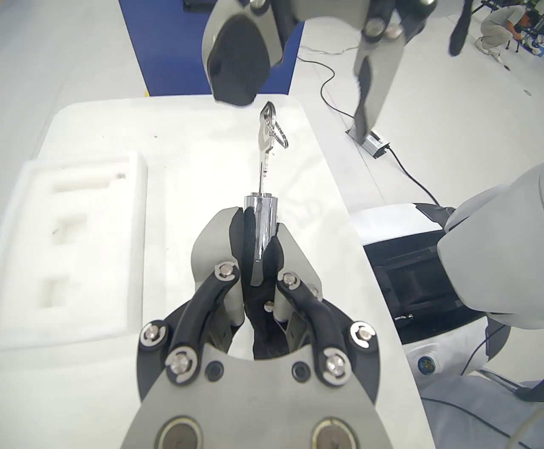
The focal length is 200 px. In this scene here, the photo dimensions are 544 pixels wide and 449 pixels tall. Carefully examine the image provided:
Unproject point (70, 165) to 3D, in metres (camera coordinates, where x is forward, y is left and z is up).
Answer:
(0.336, 0.330, 0.109)

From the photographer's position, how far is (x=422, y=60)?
212.8 cm

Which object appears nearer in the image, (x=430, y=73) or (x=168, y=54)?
(x=168, y=54)

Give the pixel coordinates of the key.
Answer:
(266, 135)

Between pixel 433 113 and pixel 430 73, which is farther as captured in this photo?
pixel 430 73

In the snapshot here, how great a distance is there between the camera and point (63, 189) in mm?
318

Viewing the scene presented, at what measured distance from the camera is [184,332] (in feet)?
0.221

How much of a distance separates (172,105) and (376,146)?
51.42 inches

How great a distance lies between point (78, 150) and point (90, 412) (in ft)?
1.485

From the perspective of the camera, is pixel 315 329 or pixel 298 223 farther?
pixel 298 223

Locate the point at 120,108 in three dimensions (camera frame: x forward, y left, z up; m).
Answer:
(0.461, 0.332, 0.282)

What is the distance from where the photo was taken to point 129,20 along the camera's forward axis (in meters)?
0.400

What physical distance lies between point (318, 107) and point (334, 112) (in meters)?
0.127

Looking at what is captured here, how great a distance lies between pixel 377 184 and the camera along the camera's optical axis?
1.272 metres

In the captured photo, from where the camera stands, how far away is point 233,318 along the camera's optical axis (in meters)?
0.096

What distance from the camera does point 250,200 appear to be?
0.118 meters

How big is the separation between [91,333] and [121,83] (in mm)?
1839

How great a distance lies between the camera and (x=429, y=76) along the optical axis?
196.7 centimetres
